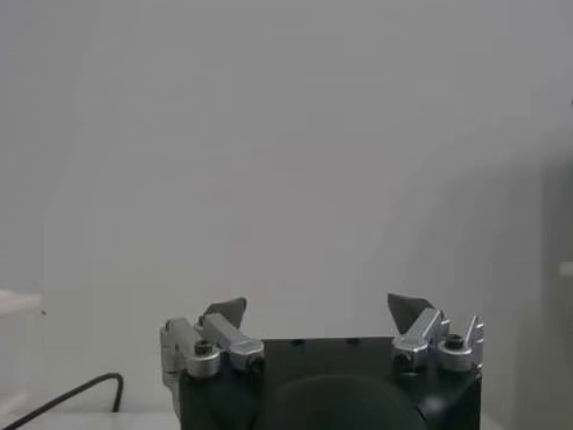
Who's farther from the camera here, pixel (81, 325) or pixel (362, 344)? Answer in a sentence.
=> When pixel (81, 325) and pixel (362, 344) are compared by camera distance, the farther is pixel (81, 325).
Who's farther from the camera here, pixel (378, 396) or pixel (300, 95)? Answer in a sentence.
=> When pixel (378, 396) and pixel (300, 95) are compared by camera distance, the farther is pixel (300, 95).
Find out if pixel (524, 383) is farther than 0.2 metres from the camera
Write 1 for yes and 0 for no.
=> 1
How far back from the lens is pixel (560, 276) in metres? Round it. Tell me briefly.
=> In camera coordinates, pixel (560, 276) has a depth of 0.56 metres.
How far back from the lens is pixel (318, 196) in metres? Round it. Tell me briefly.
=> The scene depth at pixel (318, 196) is 0.56 metres.
